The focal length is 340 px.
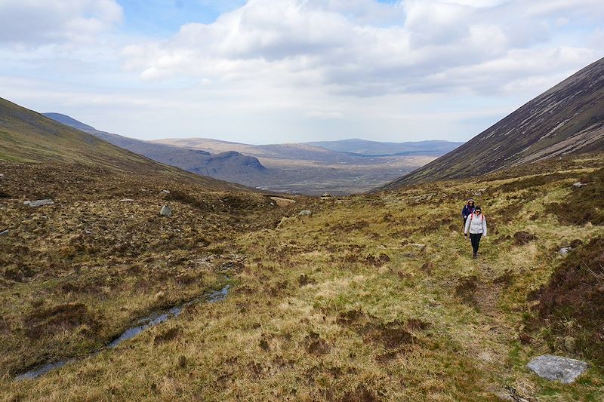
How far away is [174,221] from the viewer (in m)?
38.1

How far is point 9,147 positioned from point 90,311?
74.1m

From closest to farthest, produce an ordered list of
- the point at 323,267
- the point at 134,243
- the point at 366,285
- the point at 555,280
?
the point at 555,280 < the point at 366,285 < the point at 323,267 < the point at 134,243

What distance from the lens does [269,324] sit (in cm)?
1569

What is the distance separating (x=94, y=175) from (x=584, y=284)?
64984 millimetres

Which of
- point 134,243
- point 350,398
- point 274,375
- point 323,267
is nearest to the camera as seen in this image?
point 350,398

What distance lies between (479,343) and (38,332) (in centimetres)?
1875

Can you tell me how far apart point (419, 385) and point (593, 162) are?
196 feet

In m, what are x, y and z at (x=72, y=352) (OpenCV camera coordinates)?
(-9.80, 6.47, 14.36)

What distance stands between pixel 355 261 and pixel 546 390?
15.8 meters

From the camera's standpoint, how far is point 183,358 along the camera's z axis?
1307cm

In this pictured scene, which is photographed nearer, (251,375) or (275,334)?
(251,375)

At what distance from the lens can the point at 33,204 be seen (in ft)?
113

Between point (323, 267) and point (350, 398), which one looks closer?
point (350, 398)

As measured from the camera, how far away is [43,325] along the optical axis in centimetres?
1599

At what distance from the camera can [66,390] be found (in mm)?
11312

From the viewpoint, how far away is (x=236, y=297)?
1983 cm

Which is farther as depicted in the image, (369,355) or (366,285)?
(366,285)

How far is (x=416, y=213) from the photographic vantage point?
3781cm

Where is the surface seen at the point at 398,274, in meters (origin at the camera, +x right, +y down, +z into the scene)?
(5.91, 4.50, 20.69)

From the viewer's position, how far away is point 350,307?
17.0m

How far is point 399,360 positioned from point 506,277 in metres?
9.21

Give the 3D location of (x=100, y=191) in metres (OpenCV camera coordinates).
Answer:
(-27.52, -1.34, 46.06)
